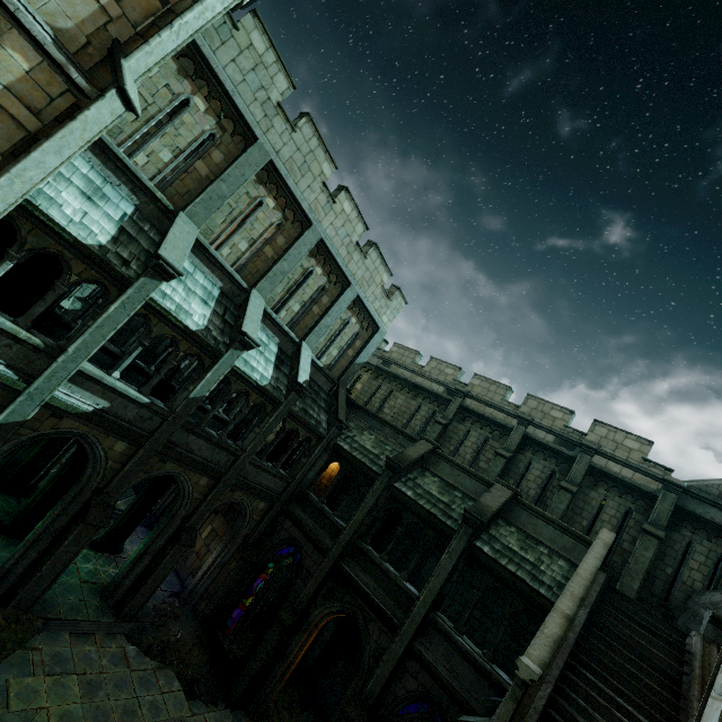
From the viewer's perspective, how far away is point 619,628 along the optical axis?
9297 mm

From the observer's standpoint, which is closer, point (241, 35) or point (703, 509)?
point (241, 35)

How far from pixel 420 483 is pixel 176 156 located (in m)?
13.6

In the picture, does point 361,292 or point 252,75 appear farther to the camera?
point 361,292

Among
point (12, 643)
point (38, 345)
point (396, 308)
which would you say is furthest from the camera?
point (396, 308)

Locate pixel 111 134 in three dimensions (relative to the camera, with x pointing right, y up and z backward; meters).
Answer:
(-6.25, 5.66, -9.03)

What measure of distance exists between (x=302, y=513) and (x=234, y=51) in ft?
51.9

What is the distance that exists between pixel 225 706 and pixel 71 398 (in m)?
10.9

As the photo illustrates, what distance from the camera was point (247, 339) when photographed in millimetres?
11359

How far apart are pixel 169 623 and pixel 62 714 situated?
463 centimetres

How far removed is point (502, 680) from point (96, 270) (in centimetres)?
1465

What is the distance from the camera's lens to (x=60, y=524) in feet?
32.7

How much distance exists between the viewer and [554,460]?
16.1m

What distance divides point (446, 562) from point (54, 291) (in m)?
13.1

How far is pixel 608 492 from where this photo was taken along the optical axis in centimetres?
1464

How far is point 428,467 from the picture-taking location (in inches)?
592

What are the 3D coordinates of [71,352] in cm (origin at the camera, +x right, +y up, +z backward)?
(-690, 20, -861)

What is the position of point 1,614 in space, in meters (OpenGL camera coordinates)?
(-8.90, -6.27, -8.94)

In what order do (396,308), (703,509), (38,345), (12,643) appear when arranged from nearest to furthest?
(38,345) < (12,643) < (703,509) < (396,308)

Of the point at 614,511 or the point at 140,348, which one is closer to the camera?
the point at 140,348

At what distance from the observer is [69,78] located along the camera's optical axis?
6301 mm

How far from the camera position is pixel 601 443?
15492 millimetres

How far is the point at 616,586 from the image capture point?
496 inches
